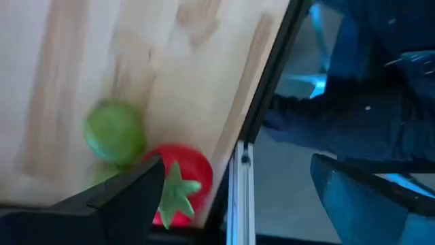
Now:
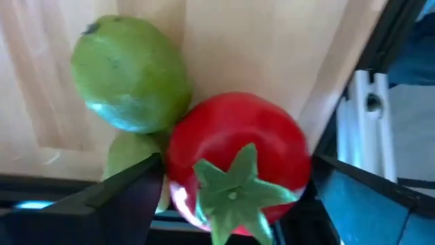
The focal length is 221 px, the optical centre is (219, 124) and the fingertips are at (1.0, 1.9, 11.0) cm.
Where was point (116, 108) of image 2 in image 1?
[105, 146]
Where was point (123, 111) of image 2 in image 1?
[108, 148]
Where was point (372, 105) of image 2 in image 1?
[244, 161]
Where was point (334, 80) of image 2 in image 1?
[226, 145]
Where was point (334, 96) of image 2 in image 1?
[227, 157]
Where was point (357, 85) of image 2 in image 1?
[237, 149]
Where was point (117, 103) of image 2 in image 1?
[107, 143]
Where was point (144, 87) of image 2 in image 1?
[124, 137]
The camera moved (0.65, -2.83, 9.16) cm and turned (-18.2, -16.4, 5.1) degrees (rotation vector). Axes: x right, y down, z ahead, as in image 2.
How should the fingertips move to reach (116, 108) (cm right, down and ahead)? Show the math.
In image 1: (105, 146)
Lens distortion: small
Without the rotation = (105, 146) rotated by (18.2, 16.4, -5.1) degrees = (175, 83)
Parallax in x = 175 − 116 = 59 px
Pixels from centre = 175 − 219 = -44 px
Depth = (focal length × move right − pixels from centre × move ahead) ÷ parallax = (221 × 0.65 − (-44) × 9.16) ÷ 59 = (143.65 − (-403.04)) ÷ 59 = 546.69 ÷ 59 = 9.3 cm
Right of the camera = (x − centre x) × depth ÷ focal length = (116 − 219) × 9.3 ÷ 221 = -4.3 cm
Down from the camera = (y − centre y) × depth ÷ focal length = (108 − 124) × 9.3 ÷ 221 = -0.7 cm
Offset = (right, down, depth) − fingertips = (-4.3, -0.7, 9.3) − (1.0, 1.9, 11.0) = (-5.3, -2.6, -1.7) cm
Is that point where the fingertips would close? no
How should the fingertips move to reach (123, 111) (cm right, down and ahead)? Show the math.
In image 1: (108, 148)
Lens distortion: small
Without the rotation = (108, 148) rotated by (18.2, 16.4, -5.1) degrees = (178, 84)
Parallax in x = 178 − 123 = 55 px
Pixels from centre = 178 − 219 = -41 px
Depth = (focal length × move right − pixels from centre × move ahead) ÷ parallax = (221 × 0.65 − (-41) × 9.16) ÷ 55 = (143.65 − (-375.56)) ÷ 55 = 519.21 ÷ 55 = 9.4 cm
Right of the camera = (x − centre x) × depth ÷ focal length = (123 − 219) × 9.4 ÷ 221 = -4.1 cm
Down from the camera = (y − centre y) × depth ÷ focal length = (111 − 124) × 9.4 ÷ 221 = -0.6 cm
Offset = (right, down, depth) − fingertips = (-4.1, -0.6, 9.4) − (1.0, 1.9, 11.0) = (-5.1, -2.5, -1.6) cm
Is that point where the fingertips would close? no
